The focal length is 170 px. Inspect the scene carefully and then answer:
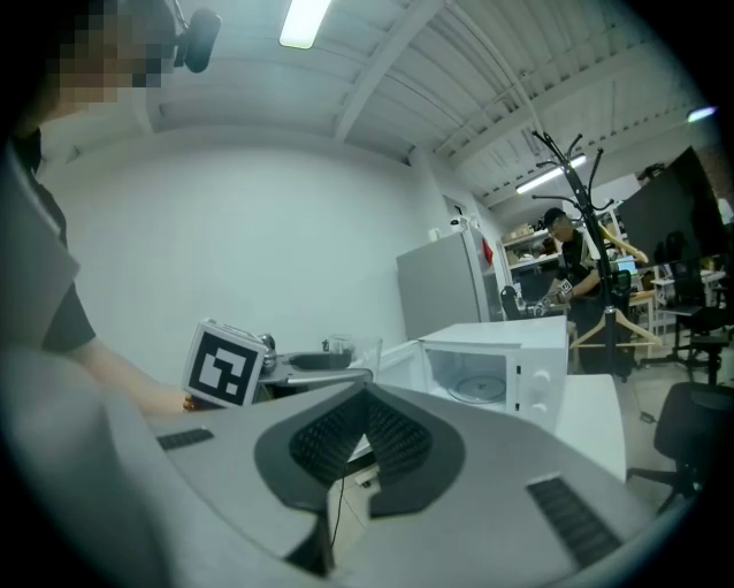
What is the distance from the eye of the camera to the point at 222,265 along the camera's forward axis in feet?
2.517

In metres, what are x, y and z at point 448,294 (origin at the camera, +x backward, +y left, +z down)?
(-0.947, -0.466, 0.000)

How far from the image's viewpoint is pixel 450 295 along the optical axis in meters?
0.936

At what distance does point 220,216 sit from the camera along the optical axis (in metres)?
0.783

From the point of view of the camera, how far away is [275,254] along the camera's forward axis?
0.917 meters

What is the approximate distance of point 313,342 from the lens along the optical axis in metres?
0.937

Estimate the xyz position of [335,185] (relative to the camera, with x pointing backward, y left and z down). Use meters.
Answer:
(-1.191, 0.241, -0.826)

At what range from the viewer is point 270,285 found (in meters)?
0.880

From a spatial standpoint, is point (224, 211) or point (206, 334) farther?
point (224, 211)

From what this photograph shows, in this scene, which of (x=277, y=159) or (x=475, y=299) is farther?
(x=277, y=159)

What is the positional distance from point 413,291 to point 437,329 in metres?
0.291

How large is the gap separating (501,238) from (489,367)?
121.68 inches

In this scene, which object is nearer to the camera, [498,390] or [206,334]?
[206,334]

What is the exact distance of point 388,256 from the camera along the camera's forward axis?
4.279 ft

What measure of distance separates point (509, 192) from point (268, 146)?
3.717m

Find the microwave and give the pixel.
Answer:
[505, 363]

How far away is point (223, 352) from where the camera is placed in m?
0.117

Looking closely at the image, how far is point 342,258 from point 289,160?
0.868m
